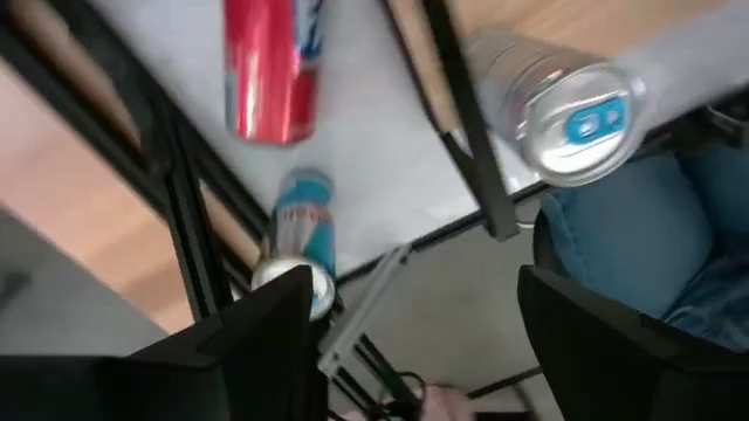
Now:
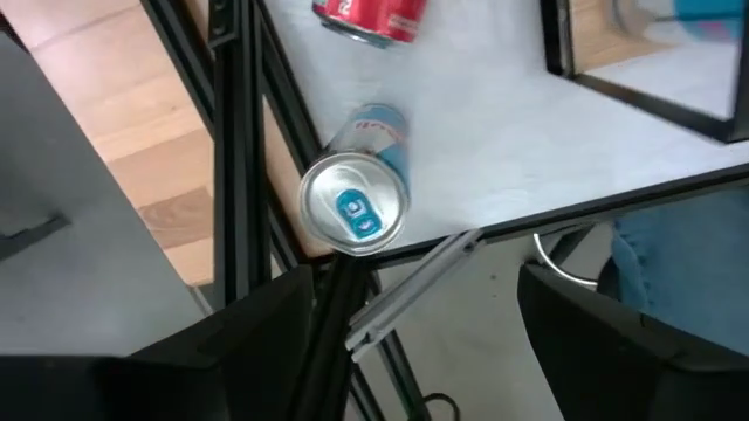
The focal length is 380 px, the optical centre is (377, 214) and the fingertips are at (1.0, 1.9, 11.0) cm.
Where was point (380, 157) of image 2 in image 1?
[307, 253]
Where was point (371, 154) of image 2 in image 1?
[299, 256]
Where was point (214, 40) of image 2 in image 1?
[155, 165]
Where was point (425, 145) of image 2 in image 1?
[348, 189]
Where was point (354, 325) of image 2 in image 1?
[322, 350]
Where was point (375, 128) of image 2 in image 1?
[298, 218]
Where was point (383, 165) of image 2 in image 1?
[310, 261]
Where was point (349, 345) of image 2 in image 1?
[321, 366]
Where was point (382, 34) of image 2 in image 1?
[285, 143]
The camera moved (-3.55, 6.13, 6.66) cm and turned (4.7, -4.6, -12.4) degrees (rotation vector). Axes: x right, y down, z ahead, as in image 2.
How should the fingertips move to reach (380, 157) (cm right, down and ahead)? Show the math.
Match in image 1: (307, 253)
Lens distortion: small
Corrected for the turn = (307, 253) rotated by (-4.7, 4.6, 12.4) degrees = (327, 271)
Shift in y = 271 - 157 = 114 px
Pixels from centre = 271 - 214 = 57 px
Depth = (focal length · move down - pixels from centre · move ahead) / shift = (380 · 6.13 - 57 · 6.66) / 114 = (2329.4 - 379.62) / 114 = 1949.78 / 114 = 17.1 cm
Right of the camera = (x - centre x) · depth / focal length = (380 - 377) · 17.1 / 380 = 0.1 cm
Down from the camera = (y - centre y) · depth / focal length = (157 - 214) · 17.1 / 380 = -2.6 cm
From the fingertips = (right, down, depth) - fingertips = (0.1, -2.6, 17.1) - (1.0, 1.9, 11.0) = (-0.9, -4.5, 6.1) cm
Between the fingers? no
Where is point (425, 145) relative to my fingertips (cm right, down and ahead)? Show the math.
Match in image 1: (348, 189)
Lens distortion: small
Corrected for the turn = (348, 189) rotated by (-4.7, 4.6, 12.4) degrees = (381, 218)
Shift in y = 218 - 145 = 73 px
Pixels from centre = 218 - 214 = 4 px
Depth = (focal length · move down - pixels from centre · move ahead) / shift = (380 · 6.13 - 4 · 6.66) / 73 = (2329.4 - 26.64) / 73 = 2302.76 / 73 = 31.5 cm
Right of the camera = (x - centre x) · depth / focal length = (425 - 377) · 31.5 / 380 = 4.0 cm
Down from the camera = (y - centre y) · depth / focal length = (145 - 214) · 31.5 / 380 = -5.7 cm
From the fingertips = (right, down, depth) - fingertips = (4.0, -5.7, 31.5) - (1.0, 1.9, 11.0) = (3.0, -7.6, 20.5) cm
Between the fingers? no
